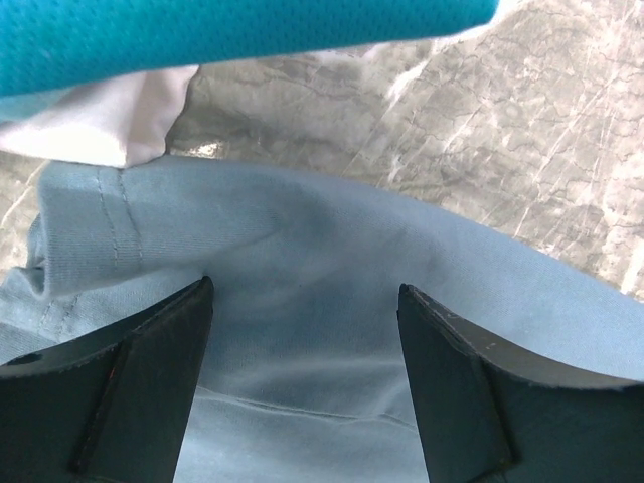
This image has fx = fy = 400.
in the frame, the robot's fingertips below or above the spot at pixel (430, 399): Above.
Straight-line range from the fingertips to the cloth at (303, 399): 5.0 centimetres.
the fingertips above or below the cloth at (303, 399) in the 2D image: Above.
